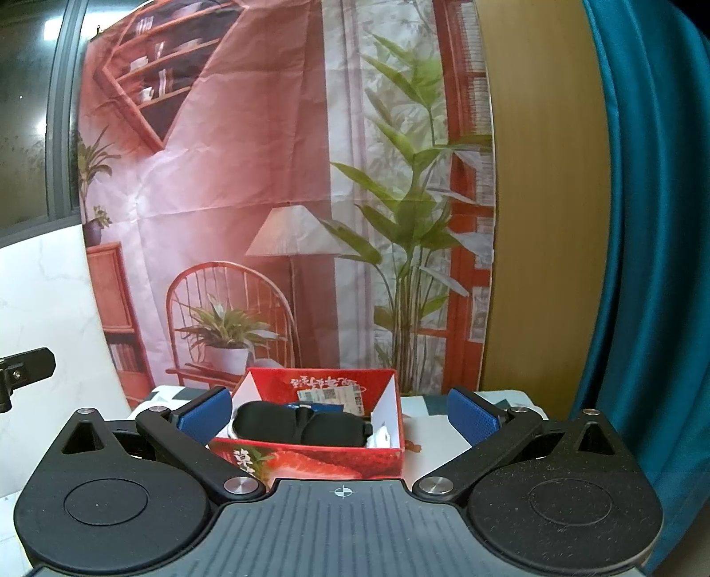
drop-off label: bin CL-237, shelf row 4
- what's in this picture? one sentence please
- a dark two-fingered gripper with blue pads points toward a table holding a box with a black item in it, with a printed room-scene backdrop behind and a teal curtain on the right.
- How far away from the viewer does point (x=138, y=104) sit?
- Around 27.9 in
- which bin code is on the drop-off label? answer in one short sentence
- the bin code is CL-237.
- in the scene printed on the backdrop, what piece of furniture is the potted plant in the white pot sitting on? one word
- chair
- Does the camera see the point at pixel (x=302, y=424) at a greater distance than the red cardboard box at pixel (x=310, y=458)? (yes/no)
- Yes
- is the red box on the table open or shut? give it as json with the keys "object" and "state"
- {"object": "red box", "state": "open"}
